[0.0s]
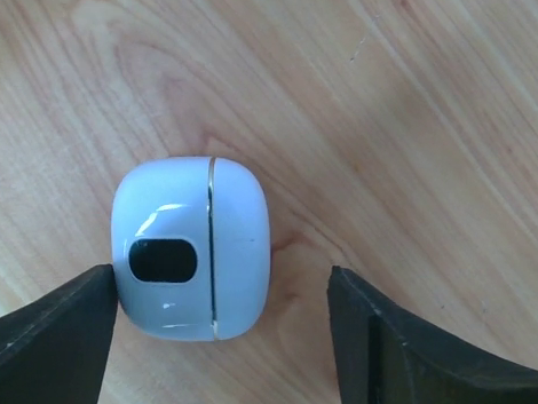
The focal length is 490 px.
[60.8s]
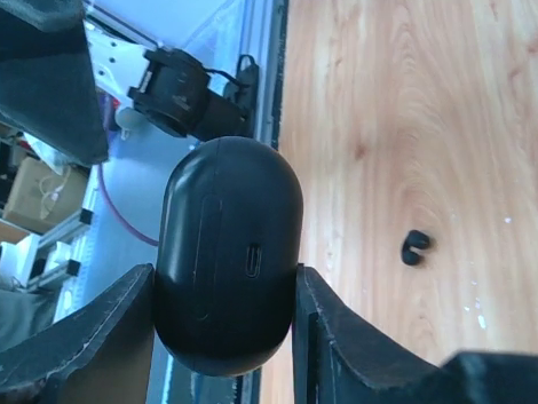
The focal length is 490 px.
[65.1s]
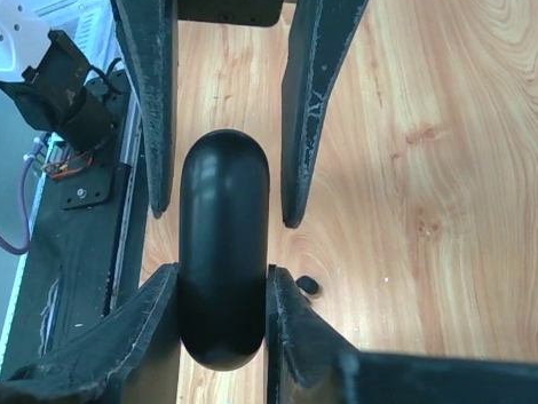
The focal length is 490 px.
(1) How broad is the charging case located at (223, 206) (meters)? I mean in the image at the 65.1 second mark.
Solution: 0.02 metres
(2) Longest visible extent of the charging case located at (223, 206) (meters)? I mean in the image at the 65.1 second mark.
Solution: 0.06 metres
